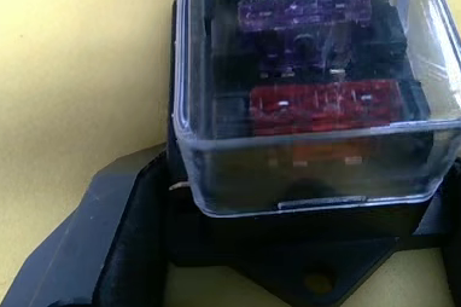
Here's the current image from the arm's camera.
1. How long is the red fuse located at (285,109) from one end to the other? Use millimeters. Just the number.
21
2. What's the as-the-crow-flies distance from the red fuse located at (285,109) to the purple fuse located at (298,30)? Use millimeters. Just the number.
16
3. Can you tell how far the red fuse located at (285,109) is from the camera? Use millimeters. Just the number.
65
